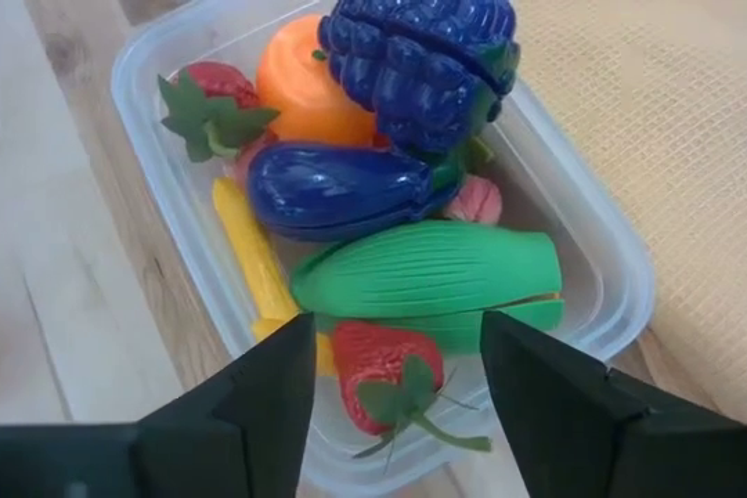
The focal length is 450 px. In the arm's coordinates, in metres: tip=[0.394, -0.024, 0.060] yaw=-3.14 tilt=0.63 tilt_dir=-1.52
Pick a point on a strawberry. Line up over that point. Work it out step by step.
Strawberry: at (388, 358)
Going straight down, the gripper lands at: (396, 335)
Gap right in the picture ≈ -0.002 m
Gap up in the picture ≈ -0.007 m
Picture right, in the arm's axes = (cos(yaw), sin(yaw)) = (cos(-3.14), sin(-3.14)) = (-1.000, -0.002)
Picture up, in the arm's axes = (-sin(yaw), cos(yaw)) = (0.002, -1.000)
Move = gap right × picture right + gap up × picture up = -0.002 × (-1.000, -0.002) + (-0.007) × (0.002, -1.000) = (0.002, 0.007) m
New position = tip + move = (0.394, -0.024) + (0.002, 0.007) = (0.396, -0.017) m
Length of the move = √(0.002² + 0.007²) = 0.007 m
Lined up already (within 0.02 m)? 0.007 < 0.02, so yes
